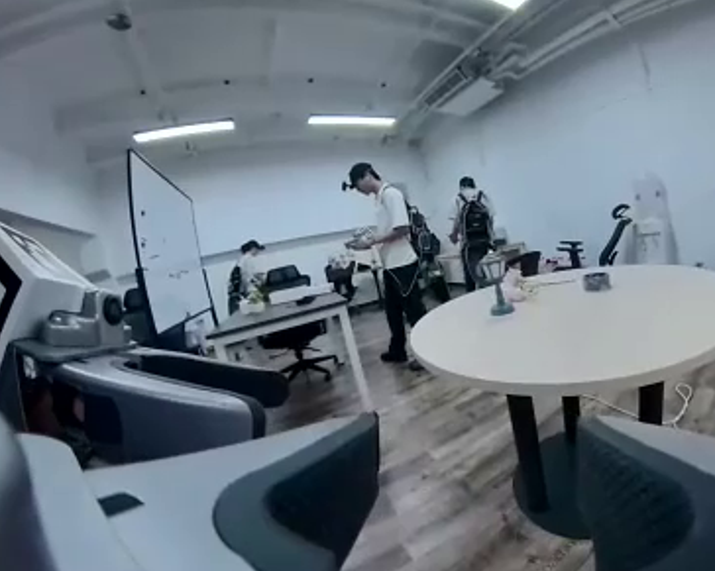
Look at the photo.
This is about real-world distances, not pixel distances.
- Between point [519, 407] and point [299, 150], what's the distance?
- 548 centimetres
- So is point [378, 101] further from the camera than 900 centimetres, would you say? Reply YES or NO.
- NO
- Find the distance between point [215, 267] and the camera.
- 500 centimetres
- Pick the nearer of point [519, 407] and point [372, 279].
- Point [519, 407]
- How far is point [403, 426] from where the picture was taken?
- 171 centimetres
- Checking: how far is point [299, 150] from my camera right now?
- 523 centimetres
- What's the distance to point [580, 124] from the camera position?
- 245 centimetres
